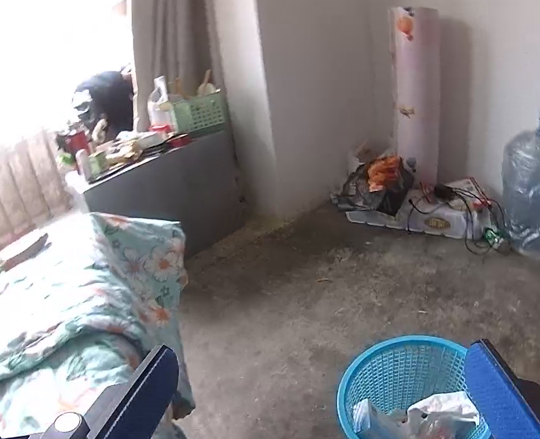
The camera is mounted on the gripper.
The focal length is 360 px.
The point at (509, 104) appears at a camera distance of 105.9 cm.
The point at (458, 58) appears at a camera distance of 115.0 cm.
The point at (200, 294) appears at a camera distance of 113.1 cm.
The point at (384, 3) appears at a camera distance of 129.7 cm.
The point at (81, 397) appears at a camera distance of 22.9 cm.
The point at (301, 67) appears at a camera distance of 126.6 cm.
